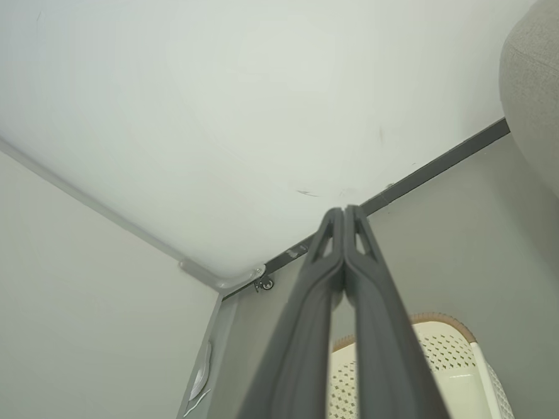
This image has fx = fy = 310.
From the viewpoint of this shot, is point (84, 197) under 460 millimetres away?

no

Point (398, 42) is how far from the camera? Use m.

0.564 metres

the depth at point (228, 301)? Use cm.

110.3 centimetres

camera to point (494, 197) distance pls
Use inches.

22.7 inches

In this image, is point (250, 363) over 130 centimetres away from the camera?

no

